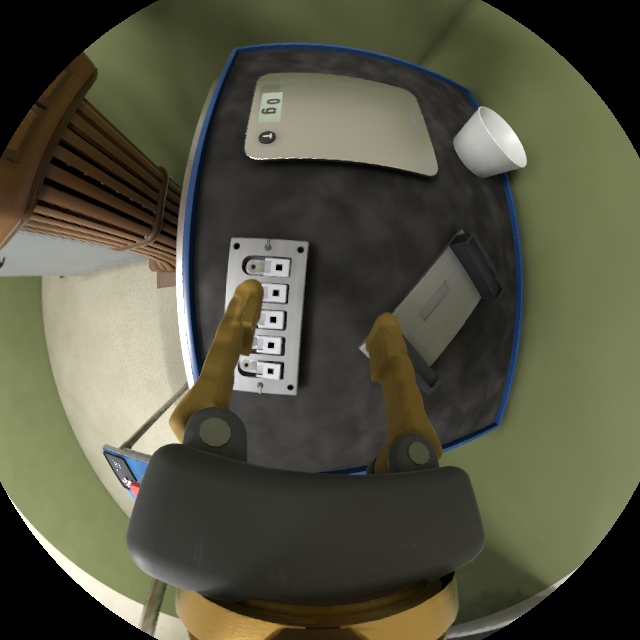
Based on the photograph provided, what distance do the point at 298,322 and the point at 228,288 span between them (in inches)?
2.77

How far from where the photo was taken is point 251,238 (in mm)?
176

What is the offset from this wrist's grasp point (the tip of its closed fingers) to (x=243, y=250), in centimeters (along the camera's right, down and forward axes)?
(-6.7, -6.0, 4.1)

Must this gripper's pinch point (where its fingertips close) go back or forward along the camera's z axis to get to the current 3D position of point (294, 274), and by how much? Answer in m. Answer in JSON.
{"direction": "forward", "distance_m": 0.049}

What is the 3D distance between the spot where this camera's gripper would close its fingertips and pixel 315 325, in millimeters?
74

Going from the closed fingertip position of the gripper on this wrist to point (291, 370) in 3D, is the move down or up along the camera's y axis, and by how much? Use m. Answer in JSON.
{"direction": "down", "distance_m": 0.049}

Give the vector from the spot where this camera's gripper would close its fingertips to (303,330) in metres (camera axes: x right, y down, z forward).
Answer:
(-0.015, 0.012, 0.073)

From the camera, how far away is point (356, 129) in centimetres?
16.9

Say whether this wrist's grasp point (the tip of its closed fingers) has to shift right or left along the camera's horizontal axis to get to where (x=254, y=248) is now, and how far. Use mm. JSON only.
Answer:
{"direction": "left", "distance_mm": 57}

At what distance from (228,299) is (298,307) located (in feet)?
0.209

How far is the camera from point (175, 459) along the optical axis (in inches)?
1.18

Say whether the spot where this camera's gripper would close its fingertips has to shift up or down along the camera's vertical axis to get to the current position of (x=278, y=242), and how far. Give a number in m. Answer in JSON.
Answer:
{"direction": "up", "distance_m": 0.066}

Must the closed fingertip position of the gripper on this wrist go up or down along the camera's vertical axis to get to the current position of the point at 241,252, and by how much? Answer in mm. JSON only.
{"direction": "up", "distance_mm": 58}

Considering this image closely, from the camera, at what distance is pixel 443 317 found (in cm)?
21.7

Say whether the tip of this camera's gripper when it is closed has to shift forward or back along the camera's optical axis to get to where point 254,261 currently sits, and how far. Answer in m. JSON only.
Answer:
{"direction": "forward", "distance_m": 0.047}

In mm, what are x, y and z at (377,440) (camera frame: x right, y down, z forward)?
(73, 152, 237)

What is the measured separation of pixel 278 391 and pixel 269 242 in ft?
0.452

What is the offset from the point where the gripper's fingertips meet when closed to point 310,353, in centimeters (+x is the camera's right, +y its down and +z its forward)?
(-0.8, 3.5, 7.6)

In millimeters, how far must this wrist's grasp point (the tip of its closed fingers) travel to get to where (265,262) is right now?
81

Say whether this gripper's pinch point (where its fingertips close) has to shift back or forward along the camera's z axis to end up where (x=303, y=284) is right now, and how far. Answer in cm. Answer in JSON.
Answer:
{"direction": "forward", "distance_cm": 5.1}
